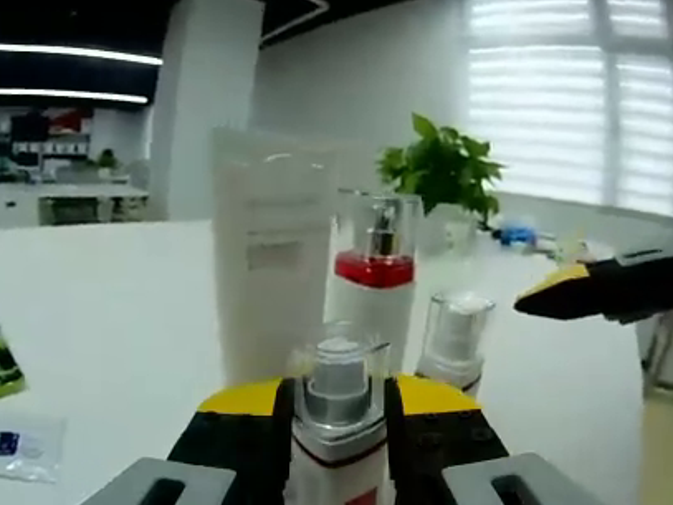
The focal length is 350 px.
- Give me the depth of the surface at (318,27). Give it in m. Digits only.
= 3.14
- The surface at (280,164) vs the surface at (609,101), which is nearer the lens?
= surface at (280,164)
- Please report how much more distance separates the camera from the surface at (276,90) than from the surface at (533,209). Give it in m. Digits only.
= 1.59
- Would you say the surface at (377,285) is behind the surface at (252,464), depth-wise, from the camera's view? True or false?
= True
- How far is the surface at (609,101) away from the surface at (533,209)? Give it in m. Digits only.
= 0.92
